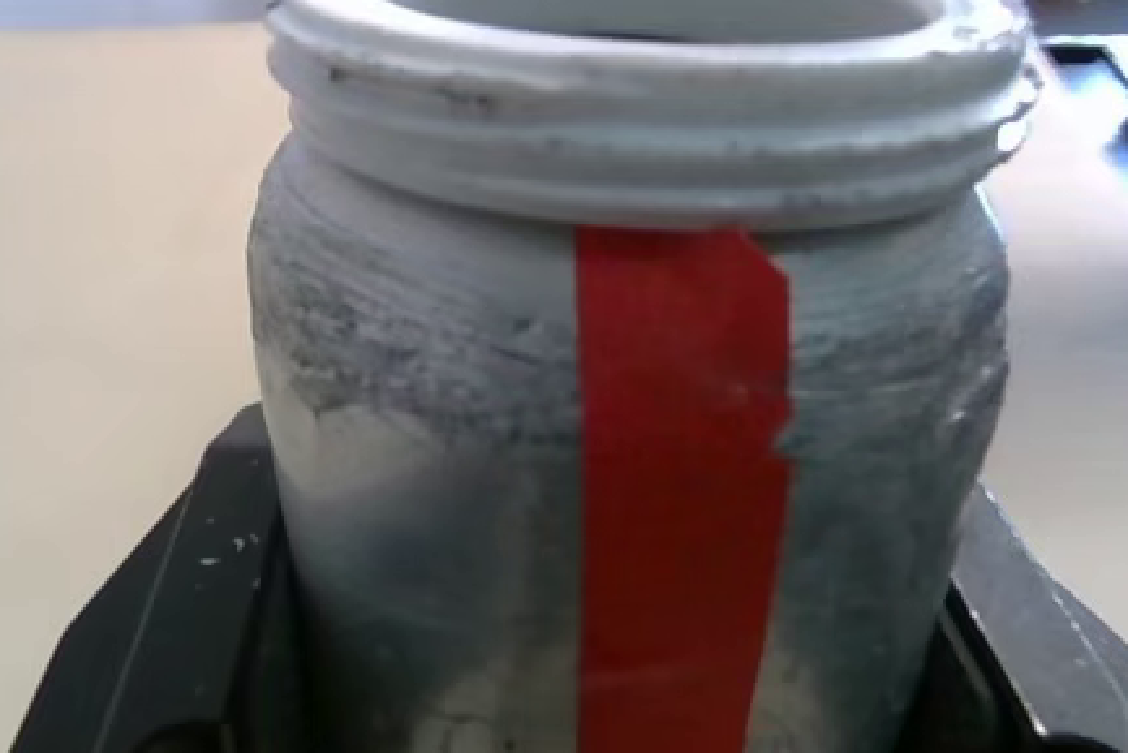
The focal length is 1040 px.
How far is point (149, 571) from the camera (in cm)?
6.6
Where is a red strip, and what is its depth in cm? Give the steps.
Position in the image: (681, 311)
Opposite edges: (584, 601), (769, 604)
Span in the image = √((769 - 584)² + (604 - 601)²) = 185 px
True span ≈ 1.0 cm
Distance from the camera = focal length · true span / span in the image = 1040 · 1.0 / 185 = 5.6 cm
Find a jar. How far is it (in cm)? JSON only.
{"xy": [629, 277], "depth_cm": 5.2}
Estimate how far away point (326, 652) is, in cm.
6.6
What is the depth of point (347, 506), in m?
0.059
